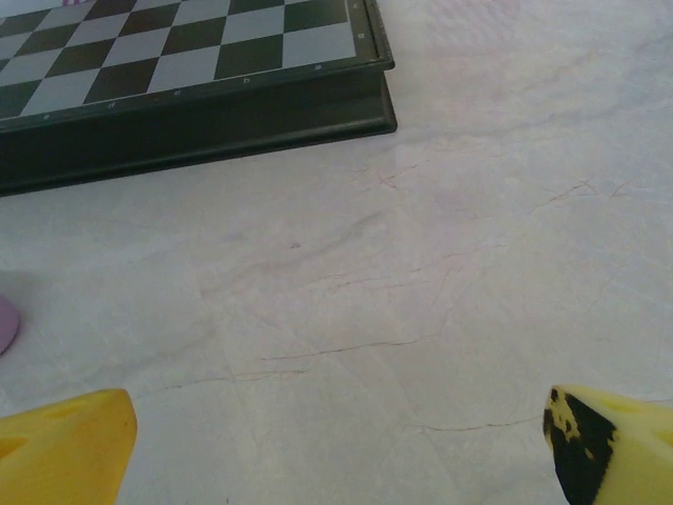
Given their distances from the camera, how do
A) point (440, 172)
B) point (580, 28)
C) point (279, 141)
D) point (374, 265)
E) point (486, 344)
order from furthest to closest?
1. point (580, 28)
2. point (279, 141)
3. point (440, 172)
4. point (374, 265)
5. point (486, 344)

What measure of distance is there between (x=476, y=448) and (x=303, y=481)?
60 mm

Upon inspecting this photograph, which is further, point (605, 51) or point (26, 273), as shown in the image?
point (605, 51)

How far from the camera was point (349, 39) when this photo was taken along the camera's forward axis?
0.232 metres

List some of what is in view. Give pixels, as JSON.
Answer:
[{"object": "pink-purple case", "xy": [4, 322]}]

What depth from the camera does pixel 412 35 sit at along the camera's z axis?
0.306 metres

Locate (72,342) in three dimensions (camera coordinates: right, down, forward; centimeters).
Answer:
(-12.0, 4.1, 19.0)

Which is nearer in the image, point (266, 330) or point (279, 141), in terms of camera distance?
point (266, 330)

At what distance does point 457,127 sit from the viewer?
0.777 ft

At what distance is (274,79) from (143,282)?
0.412 ft

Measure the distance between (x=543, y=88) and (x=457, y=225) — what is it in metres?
0.121

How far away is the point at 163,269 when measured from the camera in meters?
0.208

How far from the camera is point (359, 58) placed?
0.218 meters

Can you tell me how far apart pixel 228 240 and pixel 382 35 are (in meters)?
0.140

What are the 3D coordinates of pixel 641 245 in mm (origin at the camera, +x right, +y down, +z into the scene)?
(132, -4, 175)

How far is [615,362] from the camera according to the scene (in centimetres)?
14.8

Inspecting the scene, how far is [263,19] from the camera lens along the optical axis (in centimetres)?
26.6

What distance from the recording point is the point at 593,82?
0.243 metres
